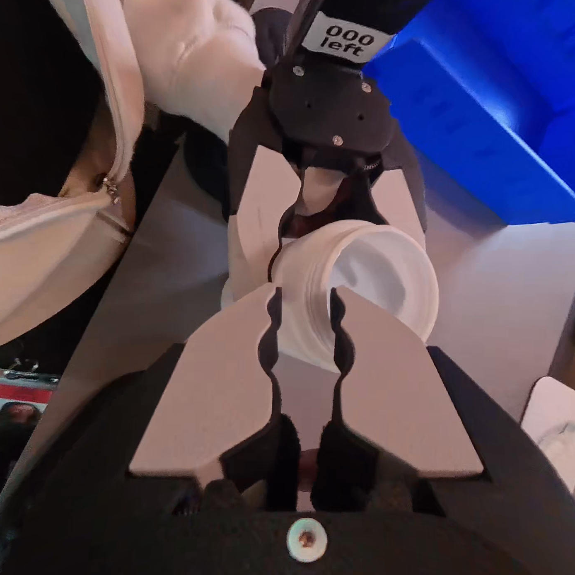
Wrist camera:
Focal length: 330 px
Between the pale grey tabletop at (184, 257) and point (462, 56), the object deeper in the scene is point (462, 56).
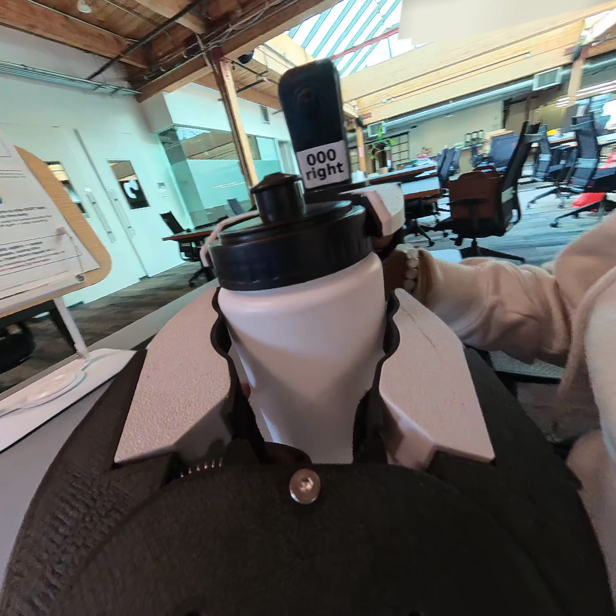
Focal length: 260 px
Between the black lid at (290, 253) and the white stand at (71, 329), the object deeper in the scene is the white stand.
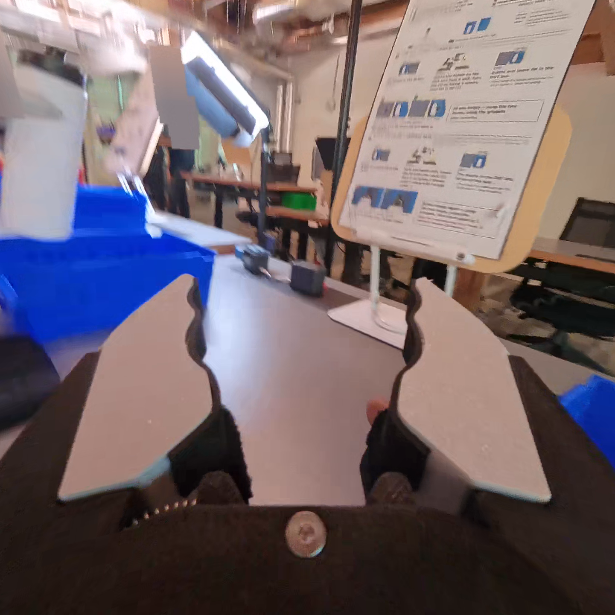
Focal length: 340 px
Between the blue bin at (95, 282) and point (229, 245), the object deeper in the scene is point (229, 245).
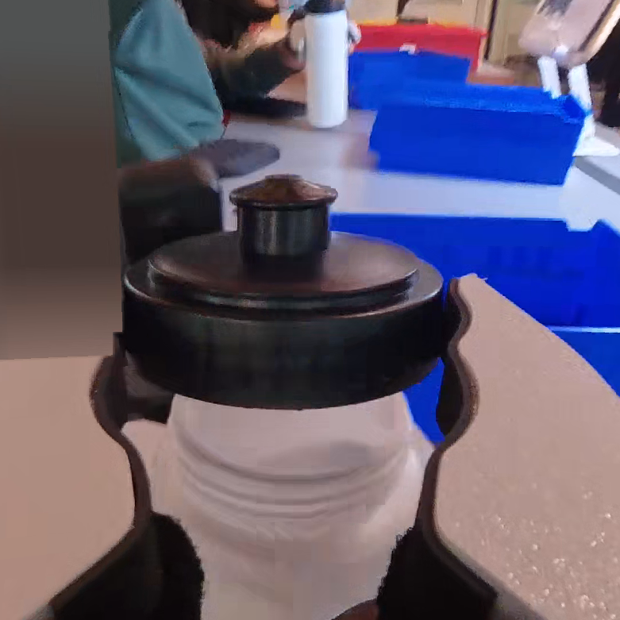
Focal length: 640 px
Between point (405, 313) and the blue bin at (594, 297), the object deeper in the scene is the blue bin at (594, 297).
